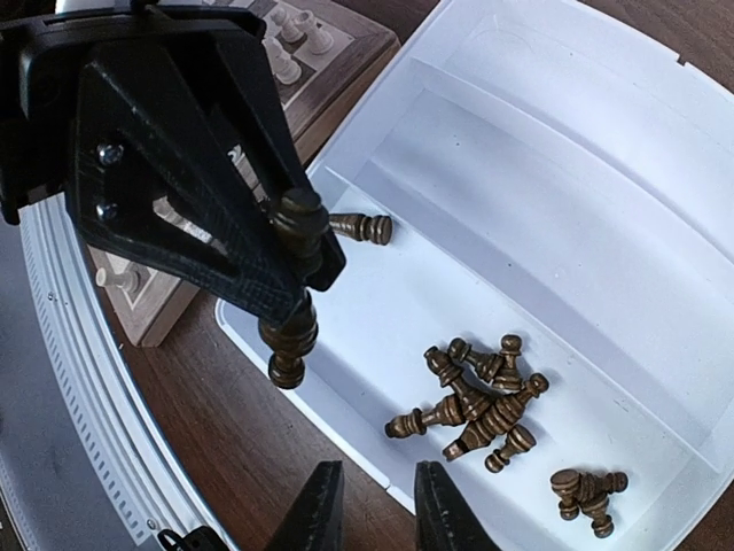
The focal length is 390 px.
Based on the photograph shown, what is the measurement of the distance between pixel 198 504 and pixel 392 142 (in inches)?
11.66

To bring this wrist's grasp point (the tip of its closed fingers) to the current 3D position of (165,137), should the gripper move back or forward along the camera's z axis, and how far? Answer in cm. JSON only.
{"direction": "back", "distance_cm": 1.8}

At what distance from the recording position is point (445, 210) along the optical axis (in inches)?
8.25

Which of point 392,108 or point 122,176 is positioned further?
point 392,108

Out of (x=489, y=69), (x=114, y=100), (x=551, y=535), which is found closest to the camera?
(x=114, y=100)

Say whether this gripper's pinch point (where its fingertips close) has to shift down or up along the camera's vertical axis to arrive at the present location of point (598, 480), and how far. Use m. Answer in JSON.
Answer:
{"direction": "down", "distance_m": 0.051}

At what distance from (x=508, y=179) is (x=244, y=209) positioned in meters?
0.160

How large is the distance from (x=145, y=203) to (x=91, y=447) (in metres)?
0.345

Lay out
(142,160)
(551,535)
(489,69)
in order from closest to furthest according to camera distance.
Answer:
(142,160) → (551,535) → (489,69)

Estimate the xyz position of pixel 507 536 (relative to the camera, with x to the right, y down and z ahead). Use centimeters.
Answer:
(7.1, 14.0, 16.5)

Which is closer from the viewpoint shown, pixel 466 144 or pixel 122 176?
pixel 122 176

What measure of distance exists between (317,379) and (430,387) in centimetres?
6.4

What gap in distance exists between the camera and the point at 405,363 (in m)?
0.206

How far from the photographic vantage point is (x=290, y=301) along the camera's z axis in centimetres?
9.1

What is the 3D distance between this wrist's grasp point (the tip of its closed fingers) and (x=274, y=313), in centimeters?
5.2

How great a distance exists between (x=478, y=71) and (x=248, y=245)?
0.649 ft

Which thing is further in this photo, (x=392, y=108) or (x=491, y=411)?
(x=392, y=108)

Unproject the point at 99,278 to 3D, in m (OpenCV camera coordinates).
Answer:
(-0.196, 0.004, 0.231)

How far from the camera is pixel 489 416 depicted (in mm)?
174

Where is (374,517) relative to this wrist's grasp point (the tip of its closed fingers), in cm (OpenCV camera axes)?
(-0.1, 9.2, 11.0)

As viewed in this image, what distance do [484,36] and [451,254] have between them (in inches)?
5.83

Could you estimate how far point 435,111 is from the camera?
21.9 cm

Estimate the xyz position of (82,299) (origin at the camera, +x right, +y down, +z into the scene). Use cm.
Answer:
(-29.7, 2.7, 32.0)

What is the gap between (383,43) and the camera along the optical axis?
21.4 centimetres

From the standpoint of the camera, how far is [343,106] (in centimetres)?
23.1

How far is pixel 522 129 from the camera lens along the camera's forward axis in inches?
7.42

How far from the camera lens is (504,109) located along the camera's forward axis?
184 millimetres
